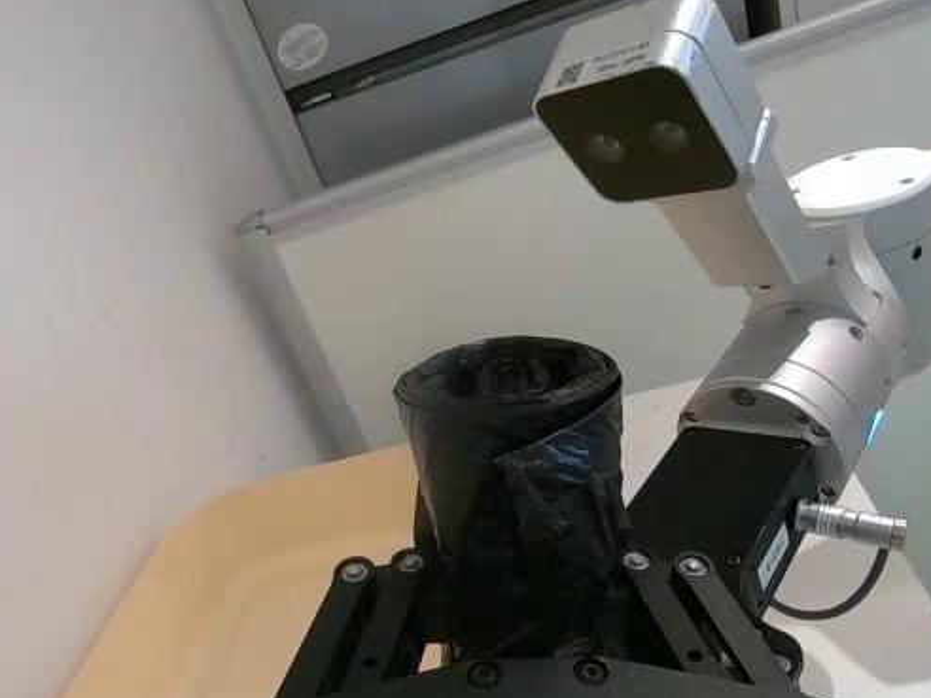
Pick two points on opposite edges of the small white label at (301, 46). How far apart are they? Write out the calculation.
Actual size ≈ 6.1 cm
Opposite edges: (279, 46), (326, 46)
Size in pixels = 326 - 279 = 47 px
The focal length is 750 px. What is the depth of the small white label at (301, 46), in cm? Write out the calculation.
Distance from the camera = focal length * actual size / size in pixels = 750 * 6.1 / 47 = 97.3 cm
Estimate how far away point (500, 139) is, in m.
0.767
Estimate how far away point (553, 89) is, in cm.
18.3
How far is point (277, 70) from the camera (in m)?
0.968
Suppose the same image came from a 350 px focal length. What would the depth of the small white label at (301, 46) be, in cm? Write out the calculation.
Distance from the camera = focal length * actual size / size in pixels = 350 * 6.1 / 47 = 45.4 cm
